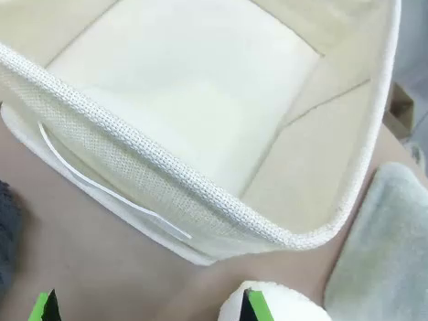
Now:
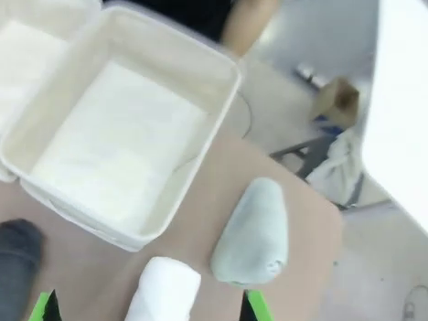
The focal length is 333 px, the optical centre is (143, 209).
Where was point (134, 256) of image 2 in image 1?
[203, 274]
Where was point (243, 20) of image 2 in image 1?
out of view
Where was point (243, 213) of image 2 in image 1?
[382, 213]
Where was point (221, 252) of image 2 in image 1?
[350, 277]
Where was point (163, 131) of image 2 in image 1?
[260, 63]
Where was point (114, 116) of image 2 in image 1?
[182, 28]
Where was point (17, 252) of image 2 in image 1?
out of view
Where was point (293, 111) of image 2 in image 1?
hidden
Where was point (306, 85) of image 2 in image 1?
hidden
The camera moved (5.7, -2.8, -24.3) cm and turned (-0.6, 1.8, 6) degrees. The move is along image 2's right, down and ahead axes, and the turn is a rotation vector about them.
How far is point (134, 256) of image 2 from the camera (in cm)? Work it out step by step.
Match in image 1: (203, 274)
Lens distortion: small
Without the rotation = (203, 274) rotated by (0.6, -1.8, -6) degrees = (198, 264)
Disparity in x = 198 − 134 = 64 px
Pixels from centre = 198 − 143 = 55 px
Depth = (focal length × move right − pixels from centre × move ahead) / disparity = (333 × 5.7 − 55 × (-24.3)) / 64 = (1898.1 − (-1336.5)) / 64 = 3234.6 / 64 = 50.5 cm
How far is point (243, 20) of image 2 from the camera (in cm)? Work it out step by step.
Match in image 1: out of view, so can't triangulate
Depth ≈ 50.7 cm
